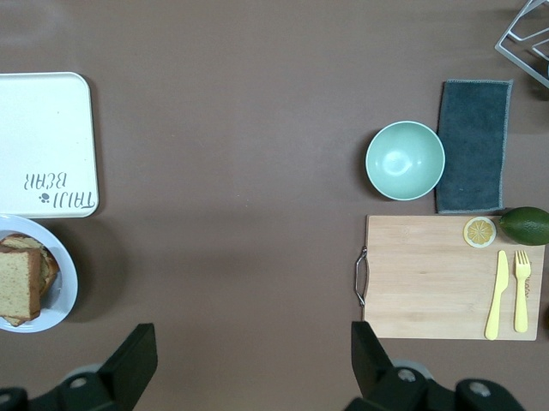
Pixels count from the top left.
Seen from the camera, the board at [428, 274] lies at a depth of 62 cm.
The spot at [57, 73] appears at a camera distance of 60 cm.
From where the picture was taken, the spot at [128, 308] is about 65 cm away.
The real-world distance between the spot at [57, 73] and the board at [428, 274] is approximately 78 cm.
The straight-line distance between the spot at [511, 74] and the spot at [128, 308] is 84 cm.
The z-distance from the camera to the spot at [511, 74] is 59 cm.
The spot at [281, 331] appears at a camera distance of 64 cm.
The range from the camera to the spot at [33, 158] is 62 cm.
